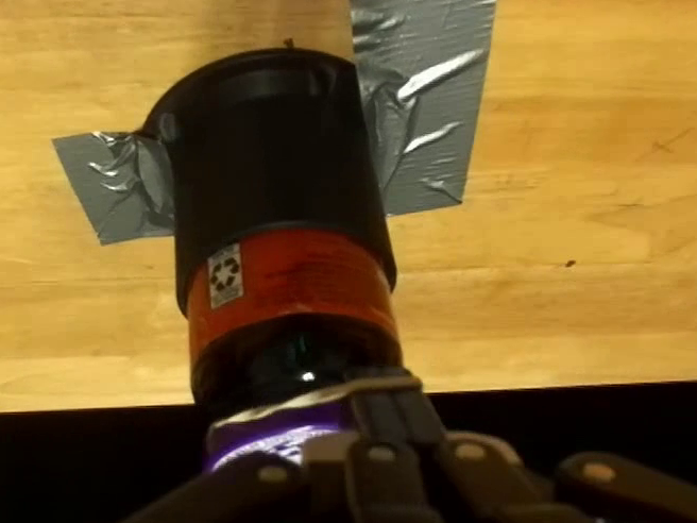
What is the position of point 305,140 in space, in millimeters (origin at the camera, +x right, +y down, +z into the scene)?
(-15, -41, 272)

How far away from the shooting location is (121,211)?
13.17 inches

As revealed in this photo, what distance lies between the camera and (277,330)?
23.5cm

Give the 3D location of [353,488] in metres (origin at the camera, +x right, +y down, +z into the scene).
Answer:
(0.001, 0.034, 0.114)

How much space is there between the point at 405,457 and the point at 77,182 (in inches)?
9.21

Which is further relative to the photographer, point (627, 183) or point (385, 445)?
point (627, 183)

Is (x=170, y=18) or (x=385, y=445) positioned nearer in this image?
(x=385, y=445)

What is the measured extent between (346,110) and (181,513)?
207 millimetres

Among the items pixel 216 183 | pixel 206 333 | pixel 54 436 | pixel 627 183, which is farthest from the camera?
pixel 54 436

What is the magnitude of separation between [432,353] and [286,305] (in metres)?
0.265

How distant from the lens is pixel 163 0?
0.254m

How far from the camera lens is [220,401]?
0.779 ft

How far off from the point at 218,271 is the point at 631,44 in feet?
0.568

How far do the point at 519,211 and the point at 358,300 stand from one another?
0.157m

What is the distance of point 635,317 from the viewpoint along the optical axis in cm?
48.4

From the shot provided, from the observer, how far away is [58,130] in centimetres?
29.2

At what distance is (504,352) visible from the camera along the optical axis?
50.2 cm

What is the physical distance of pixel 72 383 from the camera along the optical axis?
0.456 m

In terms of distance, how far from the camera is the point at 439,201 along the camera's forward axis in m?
0.365

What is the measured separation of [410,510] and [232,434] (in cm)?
13.0

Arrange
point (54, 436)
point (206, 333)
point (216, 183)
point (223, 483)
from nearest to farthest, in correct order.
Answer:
point (223, 483) < point (206, 333) < point (216, 183) < point (54, 436)

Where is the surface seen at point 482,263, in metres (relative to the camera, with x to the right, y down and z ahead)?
(0.067, 0.001, 0.413)

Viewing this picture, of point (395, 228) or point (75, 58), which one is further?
point (395, 228)
